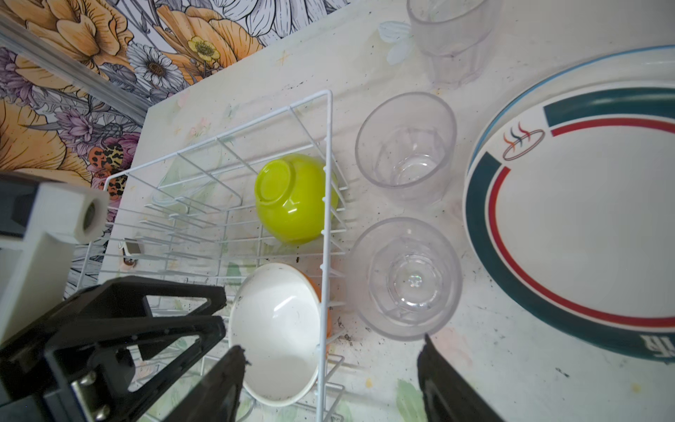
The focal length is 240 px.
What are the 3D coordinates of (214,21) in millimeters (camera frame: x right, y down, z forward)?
(-234, -381, 477)

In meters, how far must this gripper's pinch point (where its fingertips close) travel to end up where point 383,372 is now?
0.186

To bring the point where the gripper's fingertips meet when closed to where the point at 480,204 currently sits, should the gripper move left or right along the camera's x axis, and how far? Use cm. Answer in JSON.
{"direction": "right", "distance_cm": 12.8}

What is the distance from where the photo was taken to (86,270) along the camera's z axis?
622 mm

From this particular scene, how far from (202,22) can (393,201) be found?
1.732 ft

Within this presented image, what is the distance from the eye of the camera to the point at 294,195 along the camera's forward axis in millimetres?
259

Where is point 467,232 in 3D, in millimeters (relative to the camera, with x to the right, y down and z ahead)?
(112, 7, 193)

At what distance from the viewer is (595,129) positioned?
184 millimetres

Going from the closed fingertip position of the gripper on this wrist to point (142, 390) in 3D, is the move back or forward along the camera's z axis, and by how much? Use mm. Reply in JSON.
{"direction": "forward", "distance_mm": 46}

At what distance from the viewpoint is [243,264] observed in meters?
0.372

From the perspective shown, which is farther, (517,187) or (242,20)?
(242,20)

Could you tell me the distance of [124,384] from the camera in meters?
0.138

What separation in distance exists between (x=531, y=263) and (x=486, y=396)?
0.114 m

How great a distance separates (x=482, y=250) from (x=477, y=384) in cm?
11.5

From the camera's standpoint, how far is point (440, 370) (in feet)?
0.249

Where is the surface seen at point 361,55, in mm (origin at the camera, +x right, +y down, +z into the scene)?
(47, -242, 364)

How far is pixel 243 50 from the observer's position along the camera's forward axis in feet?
1.743

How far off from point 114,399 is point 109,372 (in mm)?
17

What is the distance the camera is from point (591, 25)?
233mm

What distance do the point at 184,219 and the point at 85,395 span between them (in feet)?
1.330

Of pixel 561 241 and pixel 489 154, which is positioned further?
pixel 489 154

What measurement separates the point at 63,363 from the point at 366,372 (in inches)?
9.18

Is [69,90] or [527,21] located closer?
[527,21]

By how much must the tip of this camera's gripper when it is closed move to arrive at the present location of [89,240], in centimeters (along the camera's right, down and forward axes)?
(-15.7, -4.0, 6.0)

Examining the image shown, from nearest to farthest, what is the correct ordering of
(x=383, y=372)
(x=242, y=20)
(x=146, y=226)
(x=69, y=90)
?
(x=383, y=372) < (x=242, y=20) < (x=146, y=226) < (x=69, y=90)

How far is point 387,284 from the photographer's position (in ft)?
0.851

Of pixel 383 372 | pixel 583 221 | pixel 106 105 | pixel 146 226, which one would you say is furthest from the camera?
pixel 106 105
